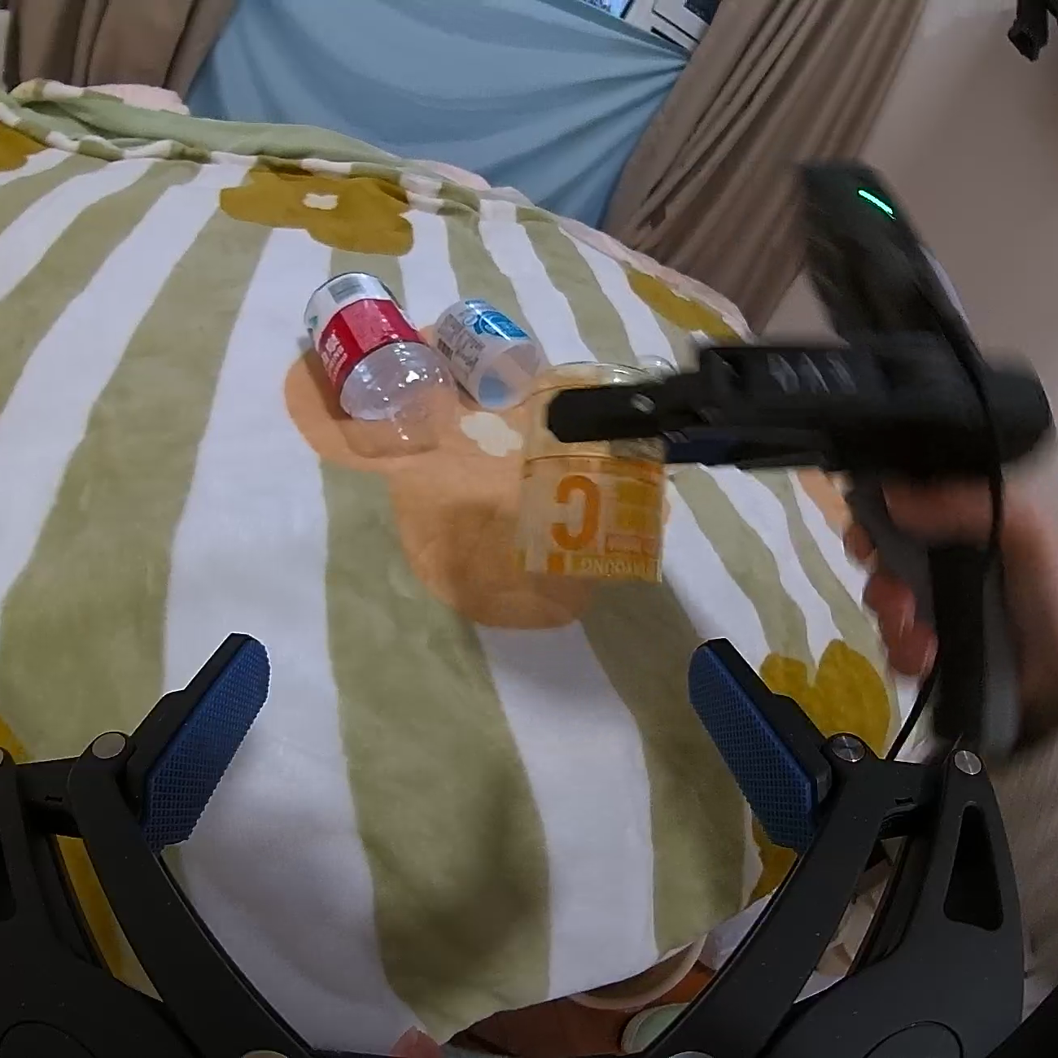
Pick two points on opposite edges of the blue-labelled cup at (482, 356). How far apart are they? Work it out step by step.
Real size: about 6.0 cm
Endpoints: (458, 384), (513, 322)
Size in the image = sqrt((513 - 458)^2 + (384 - 322)^2) = 83 px
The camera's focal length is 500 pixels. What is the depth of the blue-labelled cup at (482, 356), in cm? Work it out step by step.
Depth = focal length * real size / size in the image = 500 * 6.0 / 83 = 36.1 cm
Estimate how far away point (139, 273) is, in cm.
30.1
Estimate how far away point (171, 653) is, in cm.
15.4
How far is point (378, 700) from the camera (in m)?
0.18
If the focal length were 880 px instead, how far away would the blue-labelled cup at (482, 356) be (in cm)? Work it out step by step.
Depth = focal length * real size / size in the image = 880 * 6.0 / 83 = 63.6 cm
